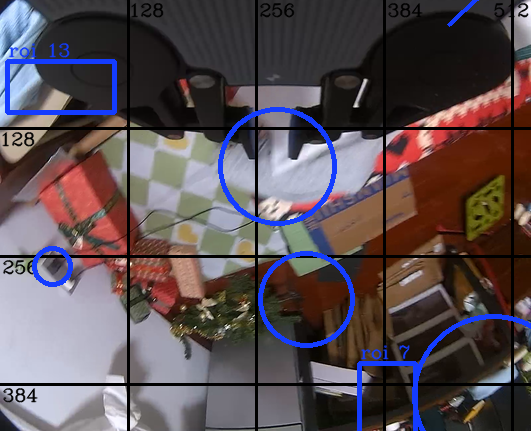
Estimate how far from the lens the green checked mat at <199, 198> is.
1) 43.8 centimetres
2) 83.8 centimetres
2) 83.8 centimetres
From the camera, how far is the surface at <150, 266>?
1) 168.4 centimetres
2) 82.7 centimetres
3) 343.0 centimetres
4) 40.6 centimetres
2) 82.7 centimetres
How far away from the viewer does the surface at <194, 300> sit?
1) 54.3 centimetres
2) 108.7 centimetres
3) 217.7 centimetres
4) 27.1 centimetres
2) 108.7 centimetres
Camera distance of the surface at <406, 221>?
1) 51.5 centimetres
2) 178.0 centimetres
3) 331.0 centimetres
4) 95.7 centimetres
4) 95.7 centimetres
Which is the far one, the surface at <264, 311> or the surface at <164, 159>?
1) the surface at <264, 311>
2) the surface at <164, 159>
1) the surface at <264, 311>
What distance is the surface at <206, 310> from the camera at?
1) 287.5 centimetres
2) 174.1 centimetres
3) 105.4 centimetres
3) 105.4 centimetres
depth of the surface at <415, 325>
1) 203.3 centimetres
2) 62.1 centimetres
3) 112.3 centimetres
3) 112.3 centimetres
